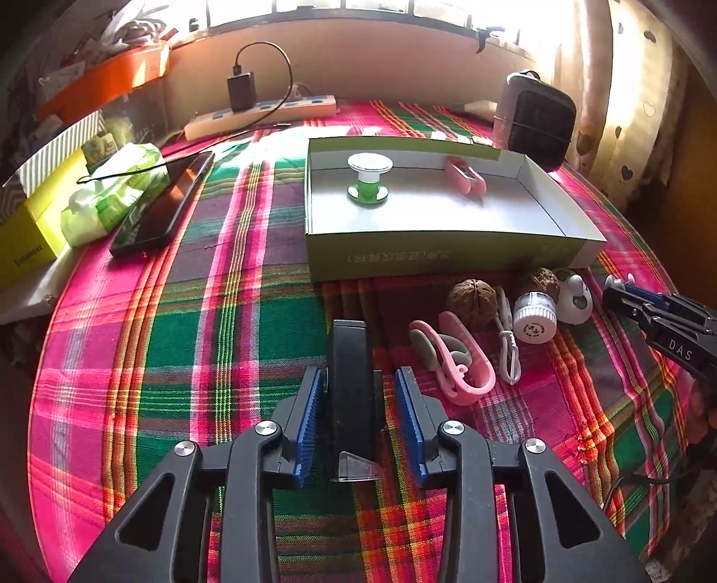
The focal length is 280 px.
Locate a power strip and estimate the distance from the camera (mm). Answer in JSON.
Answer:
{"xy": [256, 112], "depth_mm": 328}

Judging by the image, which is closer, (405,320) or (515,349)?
(515,349)

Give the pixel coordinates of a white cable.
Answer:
[508, 345]

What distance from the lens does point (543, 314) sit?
0.400 ft

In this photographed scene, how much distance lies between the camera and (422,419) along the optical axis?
0.268 feet

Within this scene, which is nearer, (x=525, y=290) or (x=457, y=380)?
(x=457, y=380)

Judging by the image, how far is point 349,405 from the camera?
0.098 metres

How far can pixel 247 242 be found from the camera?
0.179 metres

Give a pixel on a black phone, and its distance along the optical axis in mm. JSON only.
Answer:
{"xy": [161, 206], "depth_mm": 213}

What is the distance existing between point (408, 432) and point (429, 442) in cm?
1.4

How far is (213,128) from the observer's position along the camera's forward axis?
329 mm

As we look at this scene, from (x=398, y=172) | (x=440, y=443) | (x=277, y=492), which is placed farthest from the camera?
(x=398, y=172)

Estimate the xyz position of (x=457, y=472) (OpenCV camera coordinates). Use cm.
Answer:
(2.6, 4.5, 6.0)

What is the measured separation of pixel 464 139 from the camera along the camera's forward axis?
337 mm

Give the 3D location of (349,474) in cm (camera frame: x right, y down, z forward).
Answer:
(-0.3, 5.9, 8.3)

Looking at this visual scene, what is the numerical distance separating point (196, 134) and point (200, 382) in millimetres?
420

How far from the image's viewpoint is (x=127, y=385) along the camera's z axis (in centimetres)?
11.4

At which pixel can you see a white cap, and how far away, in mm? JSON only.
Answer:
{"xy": [534, 318], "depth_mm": 125}

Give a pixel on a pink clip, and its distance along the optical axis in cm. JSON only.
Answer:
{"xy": [466, 176], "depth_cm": 21.5}

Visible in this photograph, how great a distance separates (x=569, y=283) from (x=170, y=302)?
26.2 centimetres

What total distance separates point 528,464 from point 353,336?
8.3 cm

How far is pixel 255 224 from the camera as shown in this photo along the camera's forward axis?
19.0cm
